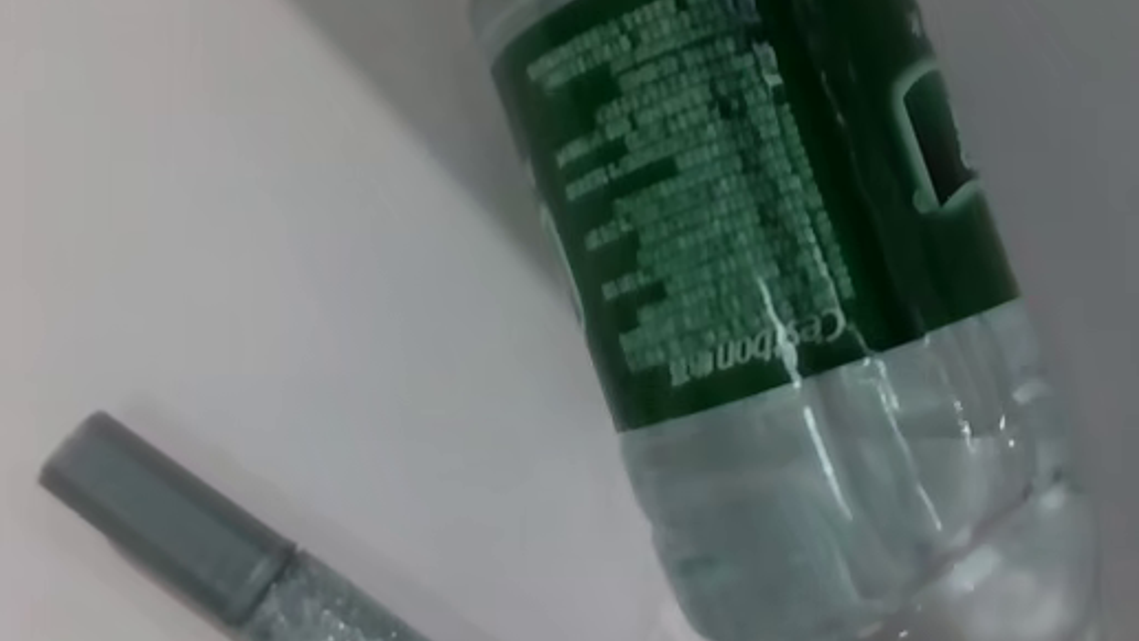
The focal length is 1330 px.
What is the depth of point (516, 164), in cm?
20.6
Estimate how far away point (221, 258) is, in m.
0.19
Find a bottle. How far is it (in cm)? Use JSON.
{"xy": [695, 9], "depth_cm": 16.0}
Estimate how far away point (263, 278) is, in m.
0.19
